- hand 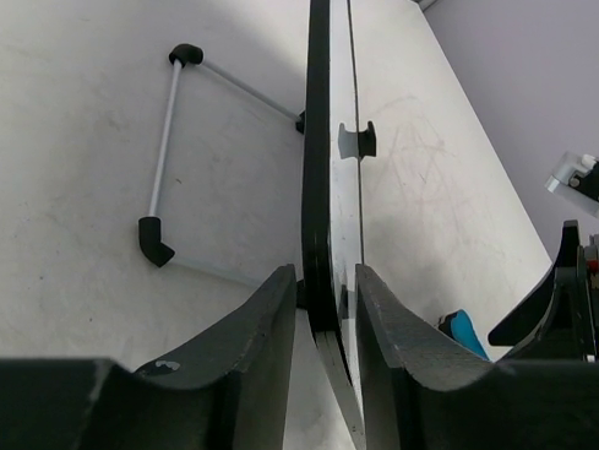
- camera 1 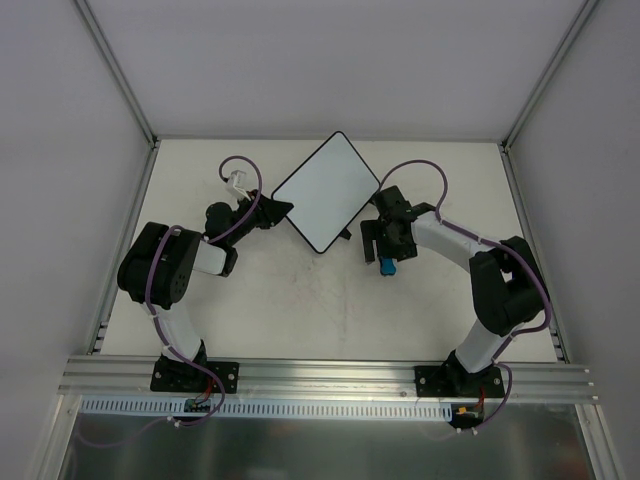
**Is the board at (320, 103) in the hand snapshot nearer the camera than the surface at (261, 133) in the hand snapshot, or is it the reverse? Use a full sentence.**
Of the board at (320, 103) in the hand snapshot and the surface at (261, 133) in the hand snapshot, the lower depth value goes to the board at (320, 103) in the hand snapshot.

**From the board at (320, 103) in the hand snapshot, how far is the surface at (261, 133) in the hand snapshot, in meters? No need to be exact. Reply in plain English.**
Straight-line distance, the board at (320, 103) in the hand snapshot to the surface at (261, 133) in the hand snapshot: 0.24 m.

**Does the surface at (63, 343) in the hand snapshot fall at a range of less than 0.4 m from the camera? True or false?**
True.

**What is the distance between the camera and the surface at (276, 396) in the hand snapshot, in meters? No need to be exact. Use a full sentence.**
Seen from the camera, the surface at (276, 396) in the hand snapshot lies at a depth of 0.10 m.

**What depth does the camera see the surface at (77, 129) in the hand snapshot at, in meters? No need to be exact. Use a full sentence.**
Looking through the camera, the surface at (77, 129) in the hand snapshot is about 0.25 m away.

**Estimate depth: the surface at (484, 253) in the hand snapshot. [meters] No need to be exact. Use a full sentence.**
From where the picture was taken, the surface at (484, 253) in the hand snapshot is about 0.53 m away.

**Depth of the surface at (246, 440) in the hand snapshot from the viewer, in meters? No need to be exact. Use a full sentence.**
From where the picture was taken, the surface at (246, 440) in the hand snapshot is about 0.07 m away.

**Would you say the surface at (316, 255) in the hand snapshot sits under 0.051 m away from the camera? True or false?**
False.

